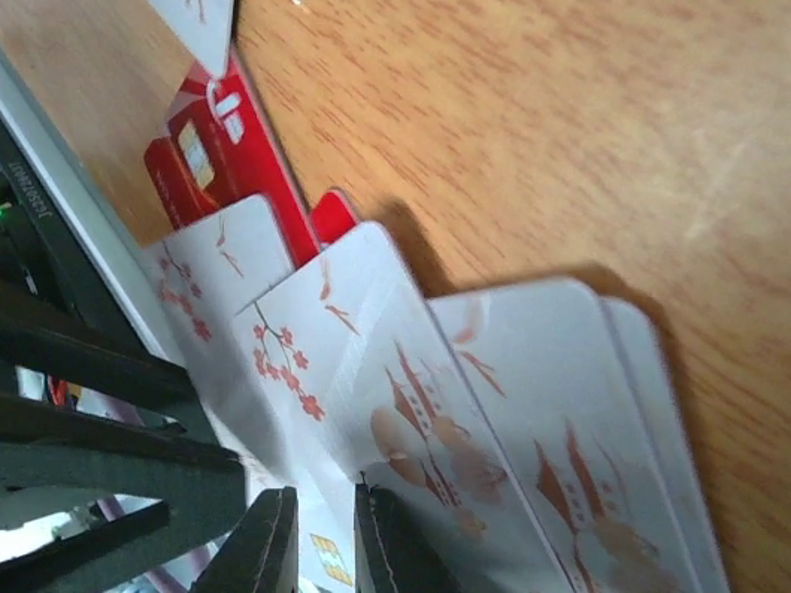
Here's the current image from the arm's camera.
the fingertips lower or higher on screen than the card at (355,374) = Lower.
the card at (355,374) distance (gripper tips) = 2.7 centimeters.
